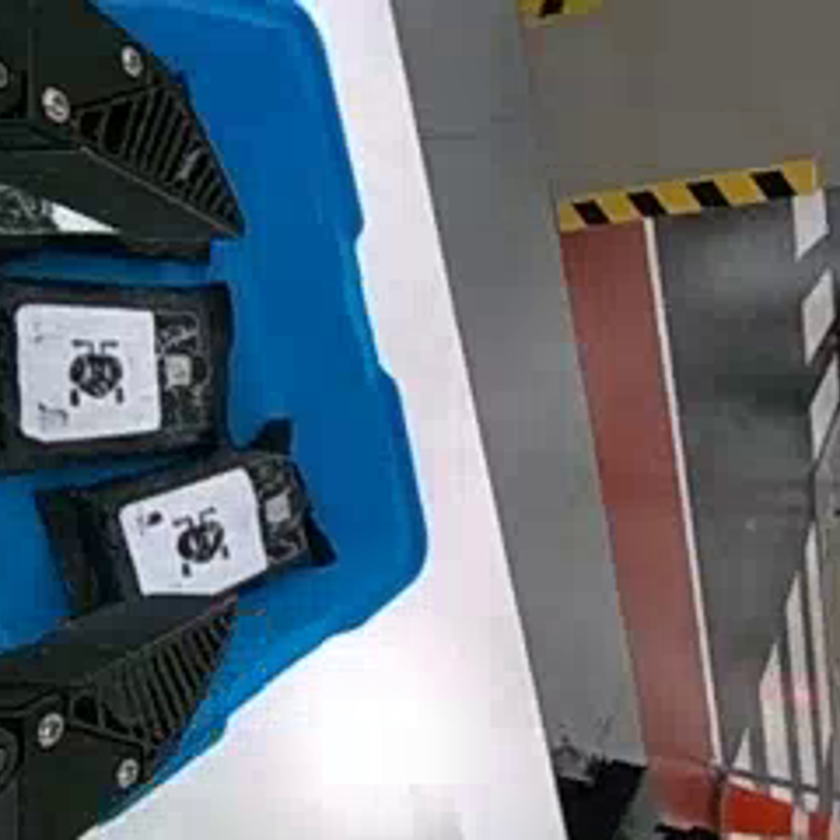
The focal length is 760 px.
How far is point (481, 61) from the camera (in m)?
2.120
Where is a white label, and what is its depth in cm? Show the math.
Pixel: (89, 355)
Endpoints: (18, 374), (154, 367)
Size in the image = √((154 - 18)² + (374 - 367)²) = 136 px
True size ≈ 5.9 cm
Depth = focal length × true size / size in the image = 760 × 5.9 / 136 = 33.0 cm
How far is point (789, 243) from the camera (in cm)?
617.5
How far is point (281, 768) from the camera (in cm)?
45.8
